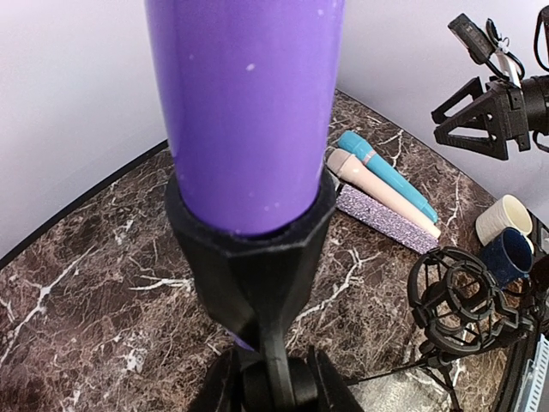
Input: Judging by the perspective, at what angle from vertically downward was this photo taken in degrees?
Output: 37°
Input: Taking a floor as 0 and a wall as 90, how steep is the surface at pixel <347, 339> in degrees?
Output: 0°
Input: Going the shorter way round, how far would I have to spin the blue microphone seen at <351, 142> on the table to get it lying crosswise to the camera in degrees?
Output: 43°
